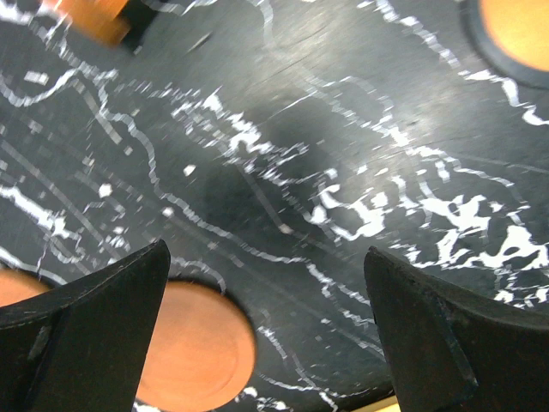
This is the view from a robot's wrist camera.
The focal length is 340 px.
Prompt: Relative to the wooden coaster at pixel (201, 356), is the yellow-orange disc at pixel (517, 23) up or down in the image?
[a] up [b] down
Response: [a]

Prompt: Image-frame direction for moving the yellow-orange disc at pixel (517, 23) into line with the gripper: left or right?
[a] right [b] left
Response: [b]

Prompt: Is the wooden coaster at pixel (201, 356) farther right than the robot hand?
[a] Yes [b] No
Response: [b]

